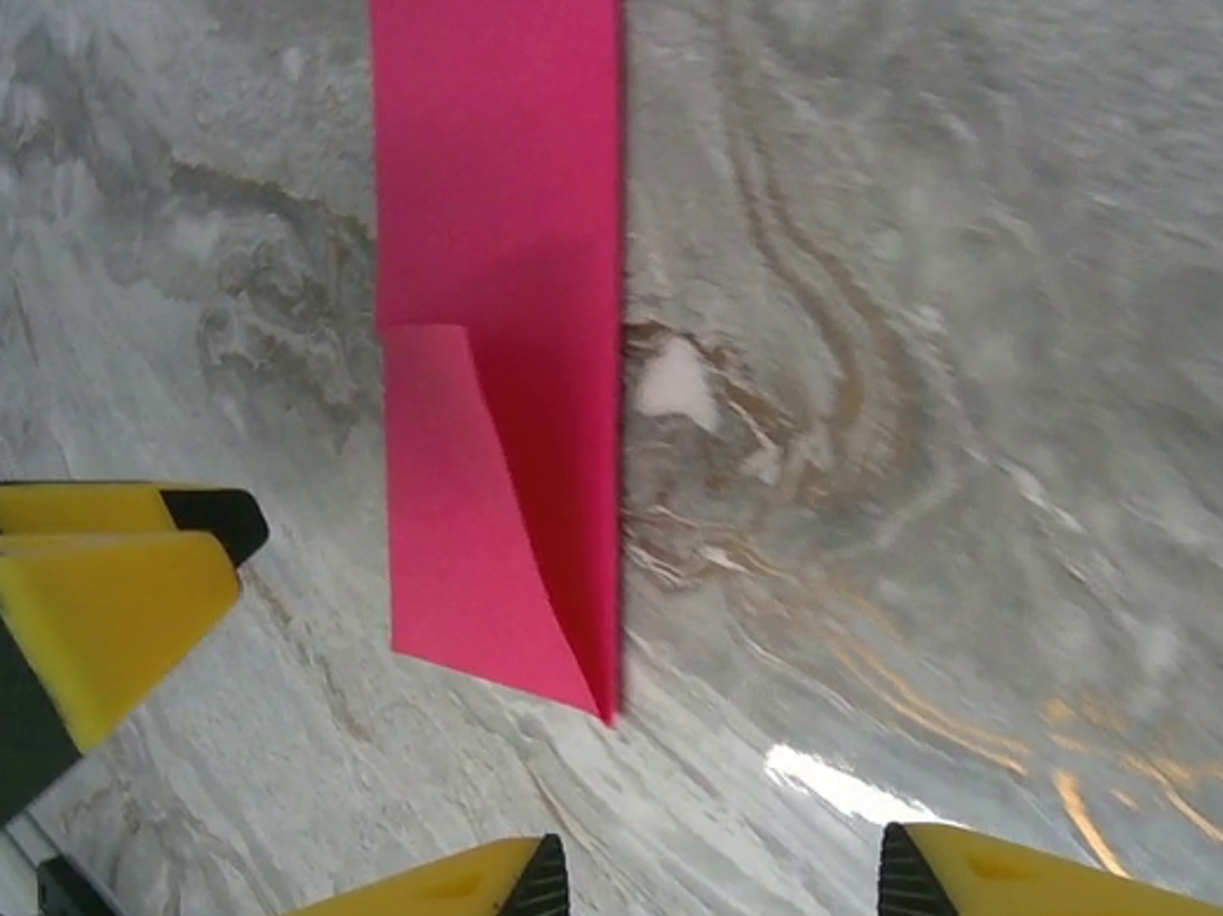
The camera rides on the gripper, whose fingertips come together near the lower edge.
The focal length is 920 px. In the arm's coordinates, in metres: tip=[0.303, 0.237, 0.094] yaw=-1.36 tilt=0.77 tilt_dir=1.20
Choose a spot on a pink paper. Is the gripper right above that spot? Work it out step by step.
Pink paper: pixel (498, 52)
Going straight down, the gripper lands at: (1013, 710)
Gap right in the picture ≈ -0.120 m
Gap up in the picture ≈ 0.142 m
Picture right, in the arm's axes = (cos(yaw), sin(yaw)) = (cos(-1.36), sin(-1.36)) = (0.209, -0.978)
Picture up, in the arm's axes = (-sin(yaw), cos(yaw)) = (0.978, 0.209)
Move = gap right × picture right + gap up × picture up = -0.120 × (0.209, -0.978) + 0.142 × (0.978, 0.209) = (0.114, 0.147) m
Goal = tip + move = (0.303, 0.237) + (0.114, 0.147) = (0.417, 0.384) m
Length of the move = √(0.114² + 0.147²) = 0.186 m
Lined up (within 0.02 m)? 0.186 ≥ 0.02, so no
